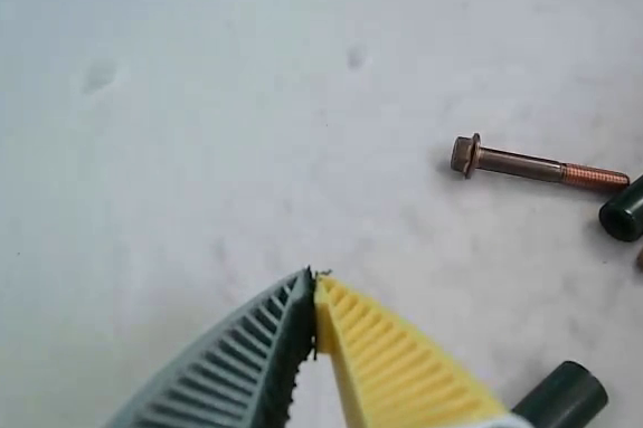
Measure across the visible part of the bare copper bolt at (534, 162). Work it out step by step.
Actual size: about 7.2 cm
Edge pixels: (452, 153), (624, 173)
Size in pixels = sqrt((624 - 452)^2 + (173 - 153)^2) = 173 px
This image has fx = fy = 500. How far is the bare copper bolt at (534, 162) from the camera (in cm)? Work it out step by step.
Depth = focal length * actual size / size in pixels = 500 * 7.2 / 173 = 20.8 cm
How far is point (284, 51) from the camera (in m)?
0.274
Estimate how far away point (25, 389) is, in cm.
18.9
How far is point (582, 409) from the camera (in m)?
0.161
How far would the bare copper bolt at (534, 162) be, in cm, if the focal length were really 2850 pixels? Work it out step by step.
Depth = focal length * actual size / size in pixels = 2850 * 7.2 / 173 = 118.6 cm
